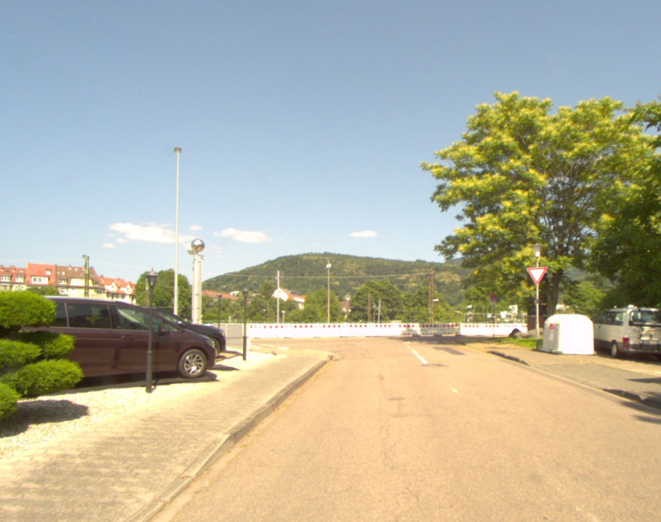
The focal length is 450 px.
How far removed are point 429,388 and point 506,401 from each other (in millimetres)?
2154

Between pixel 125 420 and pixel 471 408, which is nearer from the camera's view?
pixel 125 420

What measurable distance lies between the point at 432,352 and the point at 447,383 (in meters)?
9.30

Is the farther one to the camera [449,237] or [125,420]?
[449,237]

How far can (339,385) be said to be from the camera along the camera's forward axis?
1067 cm

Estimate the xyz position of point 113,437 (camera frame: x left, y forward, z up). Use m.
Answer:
(2.78, 5.95, -2.32)

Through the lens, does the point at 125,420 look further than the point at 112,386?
No

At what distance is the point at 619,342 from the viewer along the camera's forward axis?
14.6m

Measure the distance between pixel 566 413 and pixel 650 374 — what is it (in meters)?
6.93

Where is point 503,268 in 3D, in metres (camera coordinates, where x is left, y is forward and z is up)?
(-8.83, 22.00, -0.36)

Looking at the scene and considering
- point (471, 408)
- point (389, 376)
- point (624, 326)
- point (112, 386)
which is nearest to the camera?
point (471, 408)

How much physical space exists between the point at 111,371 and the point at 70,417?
1.59m

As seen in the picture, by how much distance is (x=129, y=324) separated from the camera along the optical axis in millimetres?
10433

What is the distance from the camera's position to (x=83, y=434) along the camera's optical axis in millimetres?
6157

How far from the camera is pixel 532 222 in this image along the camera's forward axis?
23074 mm

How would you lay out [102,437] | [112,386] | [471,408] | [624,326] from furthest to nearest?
1. [624,326]
2. [112,386]
3. [471,408]
4. [102,437]

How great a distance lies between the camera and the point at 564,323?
51.7 ft

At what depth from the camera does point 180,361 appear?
378 inches

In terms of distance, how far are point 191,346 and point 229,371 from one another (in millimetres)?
2883

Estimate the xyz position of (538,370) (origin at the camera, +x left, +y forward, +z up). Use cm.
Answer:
(-651, 1299, -337)

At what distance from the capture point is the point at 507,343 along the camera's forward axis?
2271 centimetres

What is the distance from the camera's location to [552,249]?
23.0m

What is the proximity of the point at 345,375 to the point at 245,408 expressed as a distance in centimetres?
495
